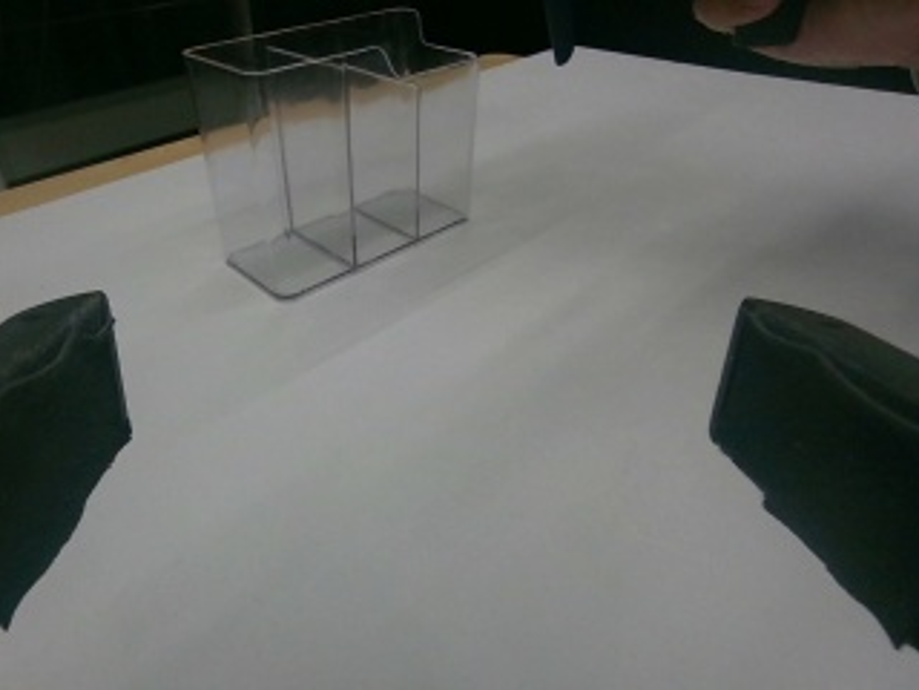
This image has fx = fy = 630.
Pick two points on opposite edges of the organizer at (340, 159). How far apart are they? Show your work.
Real size ≈ 13.5 cm
Opposite edges: (210, 177), (476, 128)
Size in the image = √((476 - 210)² + (177 - 128)²) = 270 px
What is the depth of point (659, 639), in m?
0.159
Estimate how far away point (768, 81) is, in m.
0.568
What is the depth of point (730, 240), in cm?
32.7
